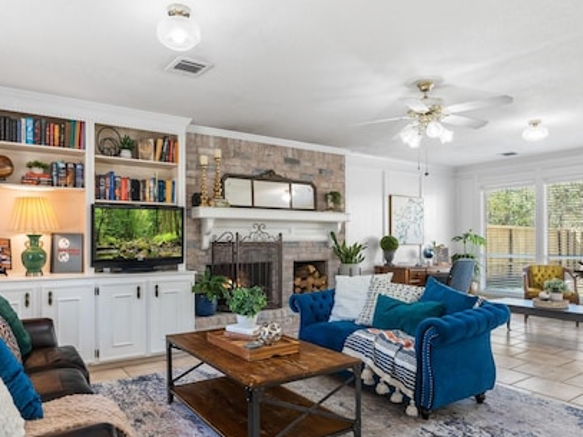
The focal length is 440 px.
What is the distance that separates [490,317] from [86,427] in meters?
2.59

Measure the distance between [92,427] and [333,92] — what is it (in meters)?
3.31

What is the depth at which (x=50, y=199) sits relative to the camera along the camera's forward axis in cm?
419

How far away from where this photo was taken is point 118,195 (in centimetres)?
422

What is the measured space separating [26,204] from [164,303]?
1510 millimetres

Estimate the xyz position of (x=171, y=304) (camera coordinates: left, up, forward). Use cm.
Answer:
(120, -85, 427)

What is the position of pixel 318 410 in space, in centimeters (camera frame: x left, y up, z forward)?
(-15, -111, 250)

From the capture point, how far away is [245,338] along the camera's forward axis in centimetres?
276

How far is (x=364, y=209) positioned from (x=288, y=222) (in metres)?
1.55

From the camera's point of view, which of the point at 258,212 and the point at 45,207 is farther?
the point at 258,212

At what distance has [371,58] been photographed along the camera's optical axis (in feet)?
10.5

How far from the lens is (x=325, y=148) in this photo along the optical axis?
20.3 feet

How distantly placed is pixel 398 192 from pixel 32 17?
19.1 feet

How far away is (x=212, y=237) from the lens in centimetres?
513

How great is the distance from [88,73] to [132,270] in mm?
1791

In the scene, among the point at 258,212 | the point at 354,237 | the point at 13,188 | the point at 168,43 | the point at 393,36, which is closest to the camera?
the point at 168,43

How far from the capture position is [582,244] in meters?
6.62

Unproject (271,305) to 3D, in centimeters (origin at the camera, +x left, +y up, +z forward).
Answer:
(27, -113, 560)

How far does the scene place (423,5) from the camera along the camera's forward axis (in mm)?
2518

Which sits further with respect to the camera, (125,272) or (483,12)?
(125,272)

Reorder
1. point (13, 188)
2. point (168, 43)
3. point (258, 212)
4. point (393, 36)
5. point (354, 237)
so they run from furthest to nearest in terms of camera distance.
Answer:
point (354, 237)
point (258, 212)
point (13, 188)
point (393, 36)
point (168, 43)

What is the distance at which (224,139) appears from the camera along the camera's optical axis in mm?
5241

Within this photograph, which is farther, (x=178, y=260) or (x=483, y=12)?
(x=178, y=260)
